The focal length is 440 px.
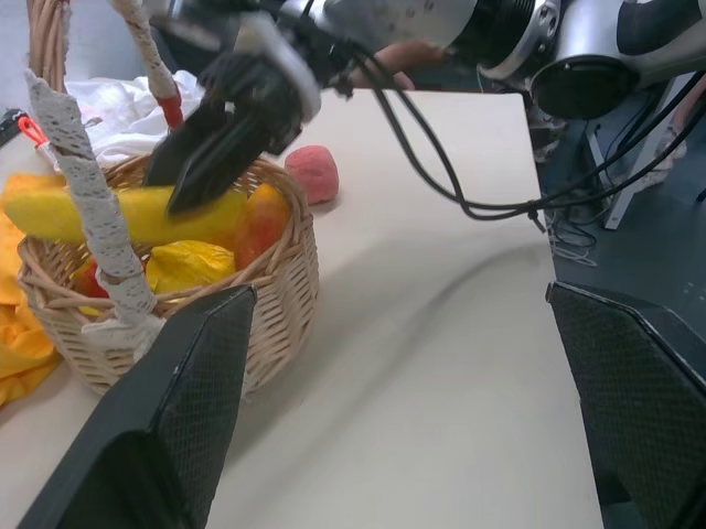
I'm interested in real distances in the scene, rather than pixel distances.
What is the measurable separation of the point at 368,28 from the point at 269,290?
170 millimetres

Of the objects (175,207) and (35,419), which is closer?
(175,207)

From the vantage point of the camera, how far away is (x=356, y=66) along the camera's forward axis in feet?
0.909

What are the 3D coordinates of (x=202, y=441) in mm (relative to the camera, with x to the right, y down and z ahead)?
(-23, 27, 67)

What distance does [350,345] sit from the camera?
0.329m

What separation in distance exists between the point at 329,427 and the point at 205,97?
213 millimetres

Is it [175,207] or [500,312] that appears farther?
[500,312]

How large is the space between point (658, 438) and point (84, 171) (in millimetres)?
180

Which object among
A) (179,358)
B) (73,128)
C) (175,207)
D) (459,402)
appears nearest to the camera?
(179,358)

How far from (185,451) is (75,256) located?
0.303m

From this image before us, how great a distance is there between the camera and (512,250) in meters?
0.401

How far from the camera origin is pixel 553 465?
259 mm

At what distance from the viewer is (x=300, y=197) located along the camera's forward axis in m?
0.294

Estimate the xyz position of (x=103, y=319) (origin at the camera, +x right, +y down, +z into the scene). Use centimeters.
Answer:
(-12.4, 2.6, 21.5)

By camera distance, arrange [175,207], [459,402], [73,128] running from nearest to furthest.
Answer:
[73,128] → [175,207] → [459,402]

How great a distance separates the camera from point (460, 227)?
0.426m

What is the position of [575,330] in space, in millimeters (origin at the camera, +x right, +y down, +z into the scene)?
(47, 14, 92)

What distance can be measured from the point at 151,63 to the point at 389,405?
0.931 feet

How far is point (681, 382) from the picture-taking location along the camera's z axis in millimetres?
61

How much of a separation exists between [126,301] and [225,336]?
132 mm

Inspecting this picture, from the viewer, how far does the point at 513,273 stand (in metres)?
0.379

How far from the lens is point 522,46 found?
0.947 feet

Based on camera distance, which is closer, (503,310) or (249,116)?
(249,116)
